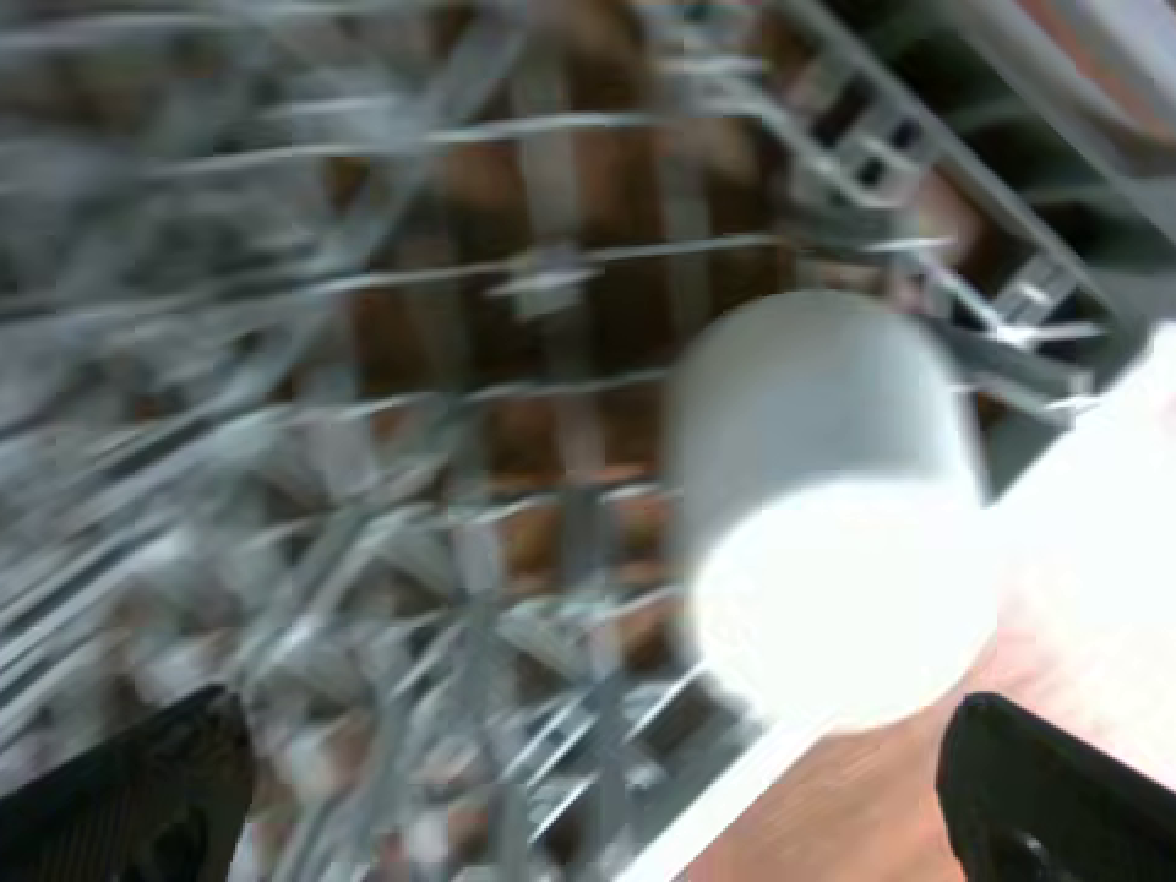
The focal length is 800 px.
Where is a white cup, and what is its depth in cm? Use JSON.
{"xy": [826, 461], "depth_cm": 14.0}
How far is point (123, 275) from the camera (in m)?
0.243
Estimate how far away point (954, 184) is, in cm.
24.1
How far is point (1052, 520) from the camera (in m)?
0.277
